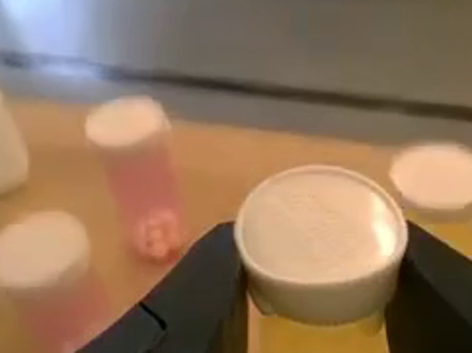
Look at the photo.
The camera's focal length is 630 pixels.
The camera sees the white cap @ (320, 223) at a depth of 9 cm.
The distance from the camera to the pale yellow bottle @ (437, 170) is 17 cm.
